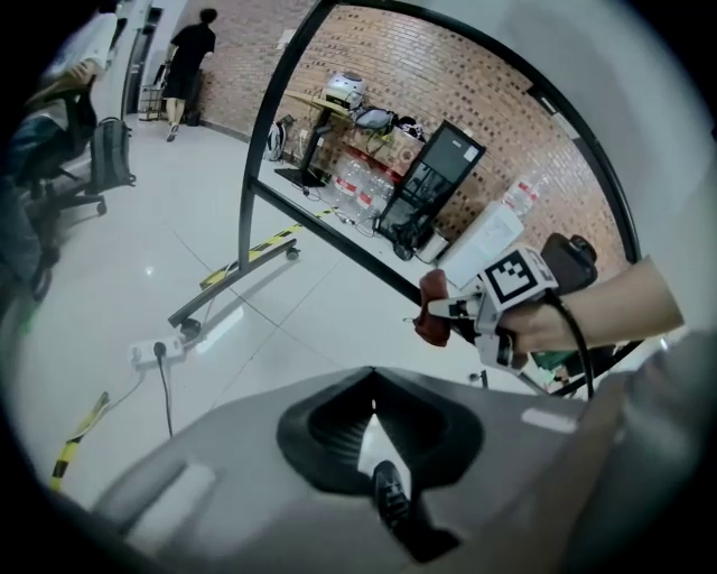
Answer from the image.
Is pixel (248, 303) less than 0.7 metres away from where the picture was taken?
yes

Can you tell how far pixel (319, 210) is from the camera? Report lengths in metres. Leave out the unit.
1.175

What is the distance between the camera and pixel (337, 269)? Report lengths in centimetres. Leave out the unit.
85.0

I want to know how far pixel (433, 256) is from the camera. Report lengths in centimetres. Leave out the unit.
147.0

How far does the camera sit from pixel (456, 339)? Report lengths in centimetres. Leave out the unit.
97.8

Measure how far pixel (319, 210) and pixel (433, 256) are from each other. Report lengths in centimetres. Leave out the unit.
102.1

